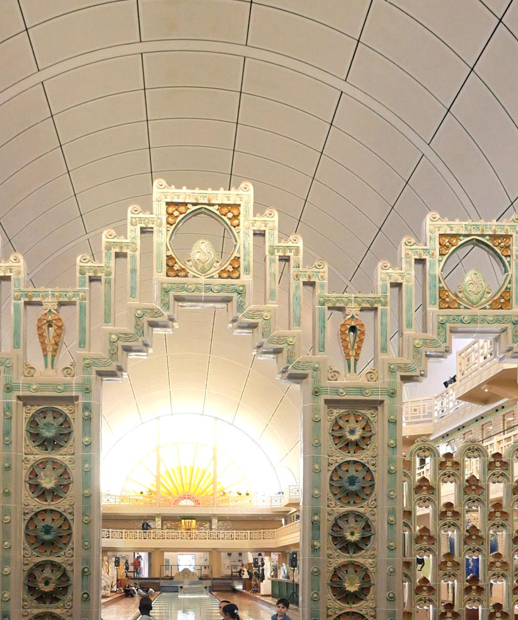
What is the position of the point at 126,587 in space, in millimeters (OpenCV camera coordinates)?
(-6722, 14118, 48287)

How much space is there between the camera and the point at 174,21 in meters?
18.6

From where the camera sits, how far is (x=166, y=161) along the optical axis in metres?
24.7

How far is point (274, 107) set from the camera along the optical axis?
21355 millimetres

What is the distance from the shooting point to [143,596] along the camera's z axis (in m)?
13.9

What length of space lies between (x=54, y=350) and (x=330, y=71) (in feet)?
34.6

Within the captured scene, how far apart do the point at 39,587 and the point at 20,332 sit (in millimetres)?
2791

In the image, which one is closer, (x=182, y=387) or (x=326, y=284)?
(x=326, y=284)

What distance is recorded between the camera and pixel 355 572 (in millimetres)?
10447

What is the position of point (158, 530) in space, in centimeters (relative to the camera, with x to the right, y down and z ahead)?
(-582, 1272, 5519)

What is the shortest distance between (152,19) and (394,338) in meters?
11.5

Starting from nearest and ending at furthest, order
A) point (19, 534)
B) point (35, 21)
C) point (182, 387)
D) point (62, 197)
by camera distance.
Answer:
point (19, 534) → point (35, 21) → point (62, 197) → point (182, 387)

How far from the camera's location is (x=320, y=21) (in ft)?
58.3

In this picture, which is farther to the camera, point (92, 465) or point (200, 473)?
point (200, 473)

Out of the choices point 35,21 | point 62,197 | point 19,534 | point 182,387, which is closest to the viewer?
point 19,534

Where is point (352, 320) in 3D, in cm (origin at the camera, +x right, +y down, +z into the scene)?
(105, 12, 1091)

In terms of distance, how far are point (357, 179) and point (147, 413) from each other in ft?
121

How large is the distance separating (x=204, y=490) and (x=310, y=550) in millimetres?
52920

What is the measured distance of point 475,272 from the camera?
36.3ft

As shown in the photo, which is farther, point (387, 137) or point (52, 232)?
point (52, 232)

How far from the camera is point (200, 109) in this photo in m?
22.2

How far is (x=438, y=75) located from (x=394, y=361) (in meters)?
7.78

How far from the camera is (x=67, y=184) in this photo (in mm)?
23891
